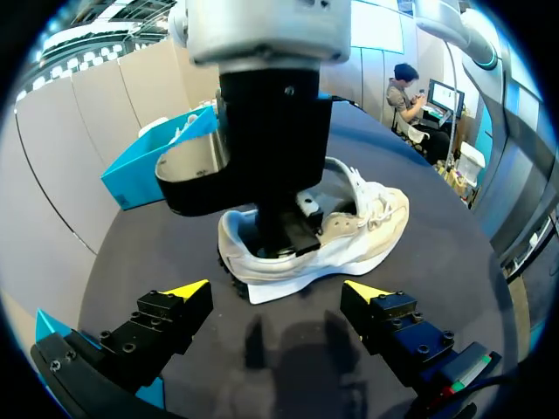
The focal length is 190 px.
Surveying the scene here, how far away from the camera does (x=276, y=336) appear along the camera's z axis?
0.19m

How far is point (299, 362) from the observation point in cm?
16.4

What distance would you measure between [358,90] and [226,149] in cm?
230.2

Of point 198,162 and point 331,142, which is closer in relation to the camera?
point 198,162

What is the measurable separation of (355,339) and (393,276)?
0.11 m

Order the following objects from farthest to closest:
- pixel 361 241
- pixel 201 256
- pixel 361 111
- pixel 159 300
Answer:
pixel 361 111 → pixel 201 256 → pixel 361 241 → pixel 159 300

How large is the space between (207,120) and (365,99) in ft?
6.64

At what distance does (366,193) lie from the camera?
21.5cm

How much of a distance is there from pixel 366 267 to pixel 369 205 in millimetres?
86

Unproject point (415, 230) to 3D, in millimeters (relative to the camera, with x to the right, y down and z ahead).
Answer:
(244, 28, 261)

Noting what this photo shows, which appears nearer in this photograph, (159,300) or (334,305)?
(159,300)

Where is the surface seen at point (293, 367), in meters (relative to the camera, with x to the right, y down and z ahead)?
(0.019, 0.179, 0.161)

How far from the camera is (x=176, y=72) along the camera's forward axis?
168.5 cm

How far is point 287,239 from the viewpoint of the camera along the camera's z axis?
0.12 meters

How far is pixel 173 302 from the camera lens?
6.2 centimetres

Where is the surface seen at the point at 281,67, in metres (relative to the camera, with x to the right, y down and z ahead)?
(0.002, -0.069, 0.067)

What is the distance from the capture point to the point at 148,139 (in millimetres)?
571

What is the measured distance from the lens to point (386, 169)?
15.13 inches

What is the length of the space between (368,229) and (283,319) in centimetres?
15.4

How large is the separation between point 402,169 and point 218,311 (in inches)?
19.35

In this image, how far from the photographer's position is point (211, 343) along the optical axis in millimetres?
189

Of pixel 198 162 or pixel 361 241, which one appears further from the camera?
pixel 361 241

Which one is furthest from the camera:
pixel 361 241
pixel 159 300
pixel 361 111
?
pixel 361 111
